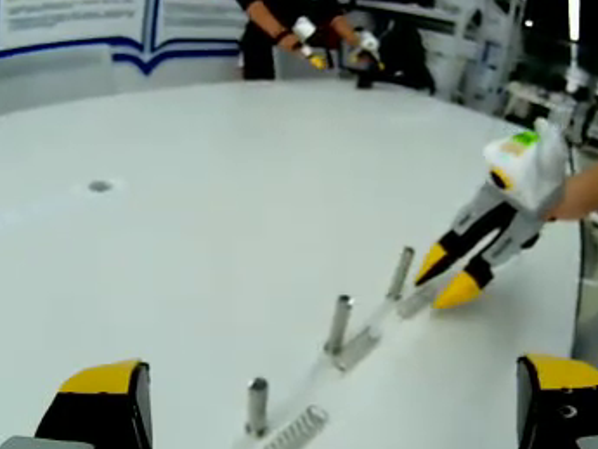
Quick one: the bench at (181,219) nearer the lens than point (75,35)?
yes
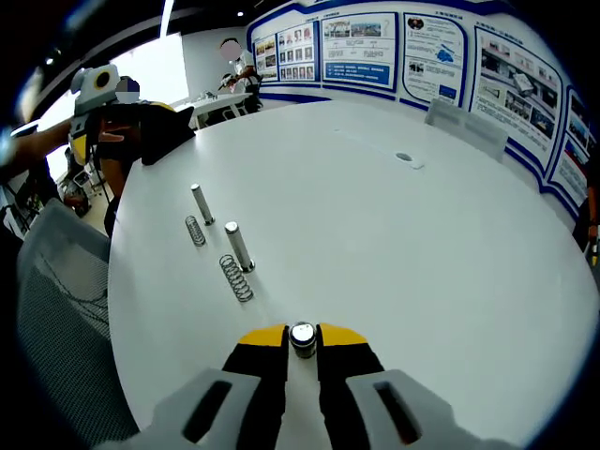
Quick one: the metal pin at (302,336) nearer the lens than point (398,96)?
yes
